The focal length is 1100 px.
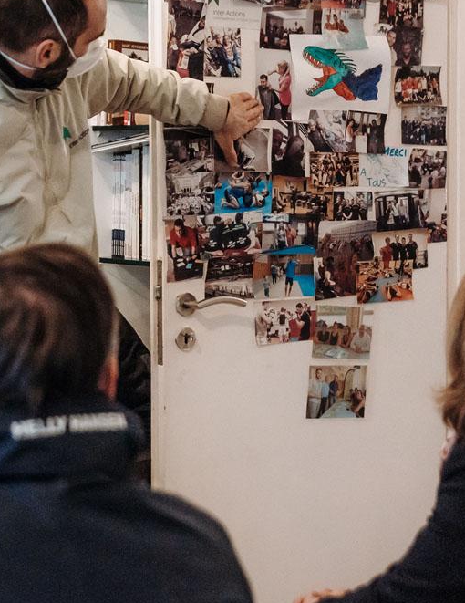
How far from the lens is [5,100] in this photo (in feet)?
6.91

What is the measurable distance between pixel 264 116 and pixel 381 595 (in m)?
1.29

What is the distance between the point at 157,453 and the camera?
8.21 ft

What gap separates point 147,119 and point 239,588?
1.96m

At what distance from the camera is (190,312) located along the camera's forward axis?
98.6 inches

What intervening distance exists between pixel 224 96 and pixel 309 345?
0.63 metres

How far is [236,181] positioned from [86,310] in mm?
1462

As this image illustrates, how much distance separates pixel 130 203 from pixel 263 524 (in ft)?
2.94

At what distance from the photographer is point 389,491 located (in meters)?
2.80

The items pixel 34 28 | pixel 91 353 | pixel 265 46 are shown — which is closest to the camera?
pixel 91 353

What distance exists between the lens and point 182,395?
8.24 ft

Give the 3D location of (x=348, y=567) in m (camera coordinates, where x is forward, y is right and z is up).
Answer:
(2.76, 0.29, -0.66)

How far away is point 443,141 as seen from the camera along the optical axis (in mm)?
2802

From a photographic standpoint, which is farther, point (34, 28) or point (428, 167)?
point (428, 167)

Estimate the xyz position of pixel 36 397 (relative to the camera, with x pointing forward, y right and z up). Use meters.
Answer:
(1.04, -0.18, -0.09)

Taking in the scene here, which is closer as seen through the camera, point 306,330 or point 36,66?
point 36,66

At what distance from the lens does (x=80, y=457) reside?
103 cm

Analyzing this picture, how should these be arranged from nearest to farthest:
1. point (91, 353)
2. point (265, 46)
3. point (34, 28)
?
point (91, 353) < point (34, 28) < point (265, 46)

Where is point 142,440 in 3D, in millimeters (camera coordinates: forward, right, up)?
(1119, -91, -139)

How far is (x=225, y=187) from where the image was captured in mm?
2527

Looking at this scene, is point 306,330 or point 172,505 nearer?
point 172,505

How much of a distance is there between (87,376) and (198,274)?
55.9 inches

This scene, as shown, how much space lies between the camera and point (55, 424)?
1.02 metres
